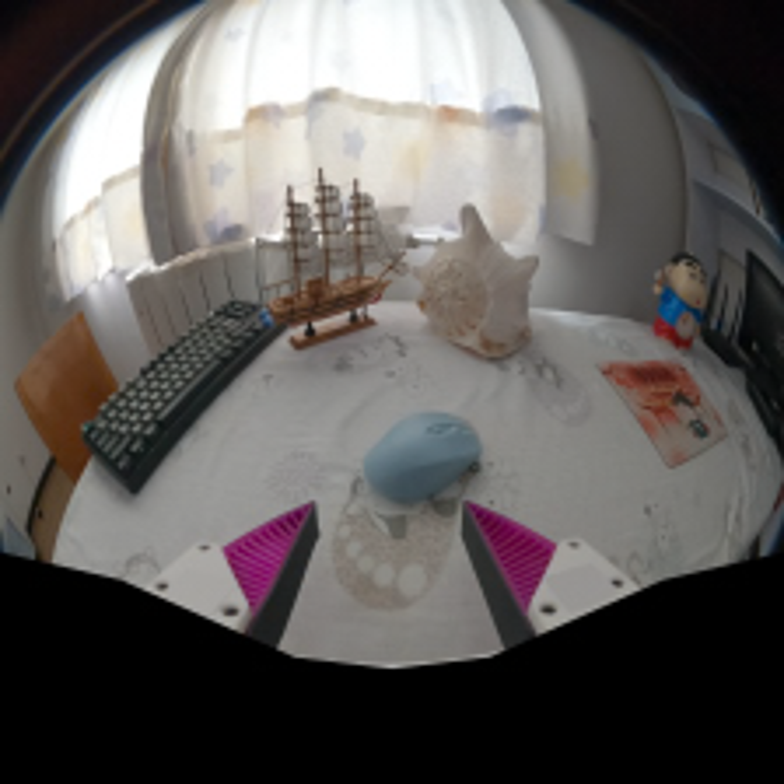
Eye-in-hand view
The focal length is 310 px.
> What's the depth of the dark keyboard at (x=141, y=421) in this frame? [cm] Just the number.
23.3
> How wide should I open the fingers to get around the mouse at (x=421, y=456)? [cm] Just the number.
6.2
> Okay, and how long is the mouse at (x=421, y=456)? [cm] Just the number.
9.1
